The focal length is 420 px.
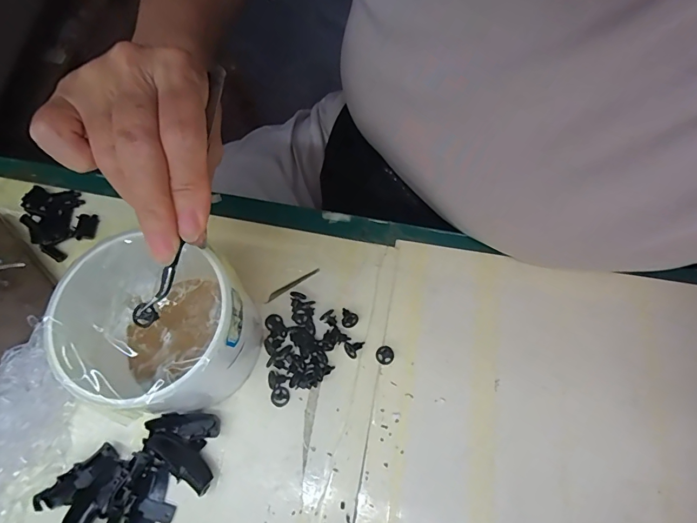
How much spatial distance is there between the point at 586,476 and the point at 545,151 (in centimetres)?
17.5

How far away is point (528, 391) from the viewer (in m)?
0.25

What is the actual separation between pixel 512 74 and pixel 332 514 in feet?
0.78

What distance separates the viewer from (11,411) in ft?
0.76

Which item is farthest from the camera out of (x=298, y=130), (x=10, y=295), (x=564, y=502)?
(x=298, y=130)

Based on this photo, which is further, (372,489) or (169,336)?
(372,489)

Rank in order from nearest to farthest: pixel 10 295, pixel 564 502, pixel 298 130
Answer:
pixel 564 502 → pixel 10 295 → pixel 298 130

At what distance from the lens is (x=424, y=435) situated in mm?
238

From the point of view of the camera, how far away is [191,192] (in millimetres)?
179

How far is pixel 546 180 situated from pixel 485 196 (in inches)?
1.45

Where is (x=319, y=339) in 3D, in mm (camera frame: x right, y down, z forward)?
(-18, 48, 256)

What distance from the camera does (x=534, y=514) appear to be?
0.732 ft

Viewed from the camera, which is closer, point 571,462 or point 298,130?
point 571,462

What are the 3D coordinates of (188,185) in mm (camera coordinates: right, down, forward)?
(-69, -33, 178)

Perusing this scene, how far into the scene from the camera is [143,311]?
189mm

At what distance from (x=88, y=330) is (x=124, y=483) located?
9.3 centimetres

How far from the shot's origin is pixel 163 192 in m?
0.17

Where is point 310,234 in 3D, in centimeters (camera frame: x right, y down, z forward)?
(-2.7, -1.8, 28.6)

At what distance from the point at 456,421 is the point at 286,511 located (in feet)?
0.35

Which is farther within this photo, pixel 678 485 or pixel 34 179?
pixel 34 179

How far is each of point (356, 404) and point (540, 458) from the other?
0.11m

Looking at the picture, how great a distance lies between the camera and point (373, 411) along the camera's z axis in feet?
0.80

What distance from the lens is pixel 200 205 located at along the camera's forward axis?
0.18 meters
